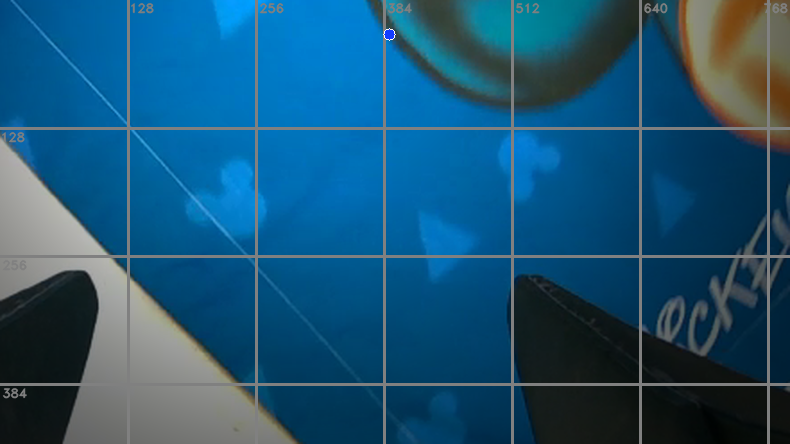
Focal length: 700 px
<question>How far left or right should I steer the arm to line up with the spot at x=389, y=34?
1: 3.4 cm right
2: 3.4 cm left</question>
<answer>1</answer>
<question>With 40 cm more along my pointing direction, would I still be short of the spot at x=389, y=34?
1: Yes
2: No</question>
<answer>2</answer>
